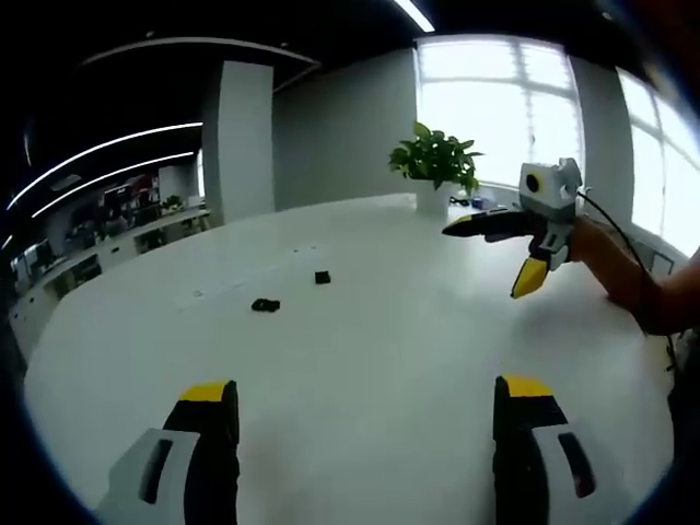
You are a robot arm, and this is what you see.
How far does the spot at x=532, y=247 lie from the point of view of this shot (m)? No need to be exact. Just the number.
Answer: 0.20
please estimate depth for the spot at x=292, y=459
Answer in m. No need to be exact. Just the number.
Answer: 0.10
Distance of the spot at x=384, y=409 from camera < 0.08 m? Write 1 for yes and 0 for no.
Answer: 0
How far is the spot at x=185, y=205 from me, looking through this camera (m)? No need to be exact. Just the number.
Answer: 3.31
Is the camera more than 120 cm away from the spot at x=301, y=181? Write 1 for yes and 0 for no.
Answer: 1
